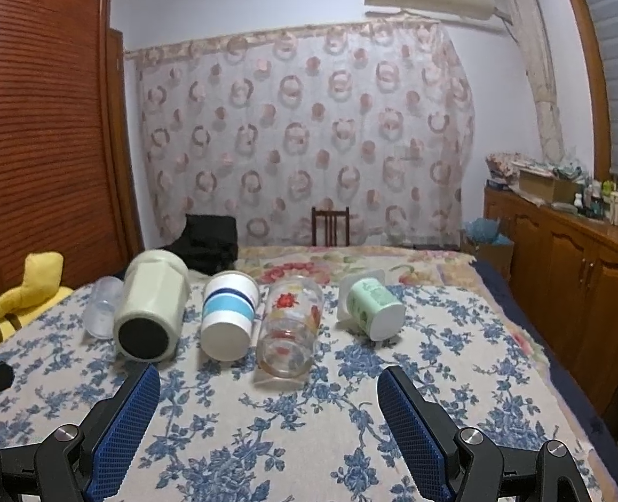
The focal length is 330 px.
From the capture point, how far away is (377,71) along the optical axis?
72.24 inches

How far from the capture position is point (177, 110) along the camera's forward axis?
1976mm

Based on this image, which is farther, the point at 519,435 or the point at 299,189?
the point at 299,189

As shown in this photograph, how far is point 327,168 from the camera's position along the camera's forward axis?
6.753 feet

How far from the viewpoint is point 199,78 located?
1.906 metres

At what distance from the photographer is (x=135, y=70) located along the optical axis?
1.882 m

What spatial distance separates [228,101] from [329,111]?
65.3 cm

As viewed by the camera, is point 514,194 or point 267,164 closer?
point 514,194

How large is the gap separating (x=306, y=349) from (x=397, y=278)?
94.4 cm

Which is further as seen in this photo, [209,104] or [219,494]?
[209,104]

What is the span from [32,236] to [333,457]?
3.486ft

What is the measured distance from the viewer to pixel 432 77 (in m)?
1.798

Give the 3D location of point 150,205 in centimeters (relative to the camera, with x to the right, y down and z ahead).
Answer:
(-114.5, -35.1, 219.6)

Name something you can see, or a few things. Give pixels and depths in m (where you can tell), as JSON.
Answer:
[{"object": "black bag", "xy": [206, 240], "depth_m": 1.294}, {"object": "flowered glass", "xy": [291, 333]}, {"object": "green-printed mug", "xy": [374, 312], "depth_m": 0.321}, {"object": "small clear plastic cup", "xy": [103, 307]}, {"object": "chair", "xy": [331, 226], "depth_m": 2.154}, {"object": "large pale green tumbler", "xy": [152, 307], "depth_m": 0.288}]

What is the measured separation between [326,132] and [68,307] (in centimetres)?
185.4

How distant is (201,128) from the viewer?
6.605 feet

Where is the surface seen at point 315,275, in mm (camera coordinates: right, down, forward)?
(23, 89, 1231)

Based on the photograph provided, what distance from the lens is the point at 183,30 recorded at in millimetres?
1812
